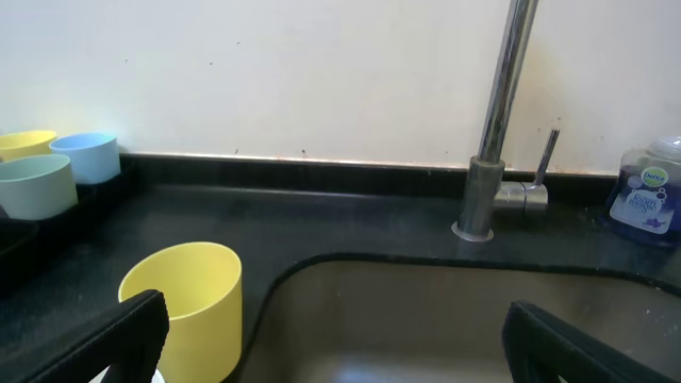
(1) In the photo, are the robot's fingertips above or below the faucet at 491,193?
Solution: below
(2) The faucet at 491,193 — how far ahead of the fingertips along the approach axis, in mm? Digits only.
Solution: 266
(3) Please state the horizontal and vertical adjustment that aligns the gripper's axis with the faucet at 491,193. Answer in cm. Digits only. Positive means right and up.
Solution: (16.2, -10.5)
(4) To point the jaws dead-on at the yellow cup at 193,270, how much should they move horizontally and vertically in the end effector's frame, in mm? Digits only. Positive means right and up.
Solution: (-111, -99)
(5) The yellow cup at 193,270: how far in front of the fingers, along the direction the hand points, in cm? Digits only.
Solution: 12.6
